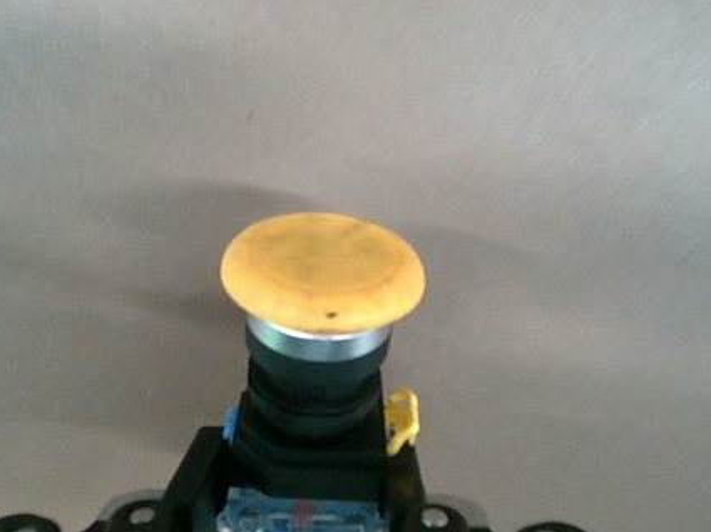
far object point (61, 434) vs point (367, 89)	point (61, 434)
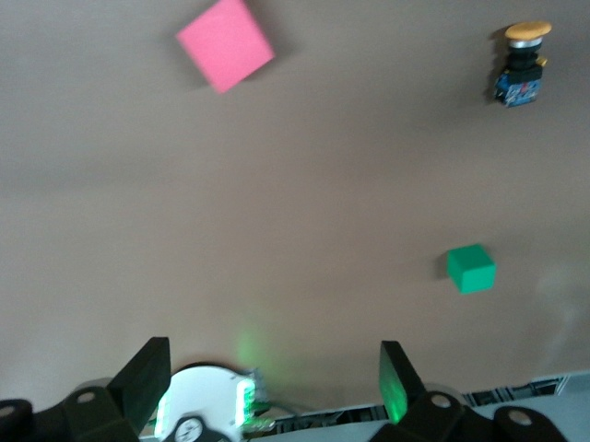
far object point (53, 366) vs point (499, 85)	point (53, 366)
